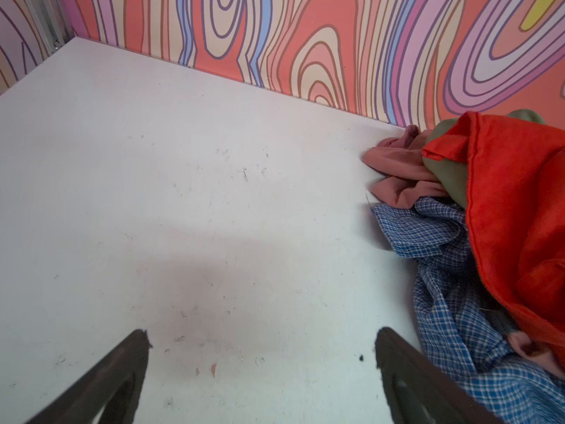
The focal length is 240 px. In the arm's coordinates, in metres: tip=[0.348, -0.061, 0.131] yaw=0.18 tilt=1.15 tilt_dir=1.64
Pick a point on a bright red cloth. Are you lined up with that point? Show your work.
Bright red cloth: at (533, 165)
Where the gripper would land, going straight down: (220, 378)
Error right in the image ≈ 0.275 m
Error up in the image ≈ 0.154 m
Image right, in the arm's axes = (cos(yaw), sin(yaw)) = (cos(0.18), sin(0.18)) = (0.984, 0.179)
Image up, in the arm's axes = (-sin(yaw), cos(yaw)) = (-0.179, 0.984)
Move = error right × image right + error up × image up = 0.275 × (0.984, 0.179) + 0.154 × (-0.179, 0.984) = (0.243, 0.201) m
Target = tip + move = (0.348, -0.061) + (0.243, 0.201) = (0.591, 0.140) m
Length of the move = √(0.243² + 0.201²) = 0.315 m
Lined up (within 0.02 m)? 0.315 ≥ 0.02, so no
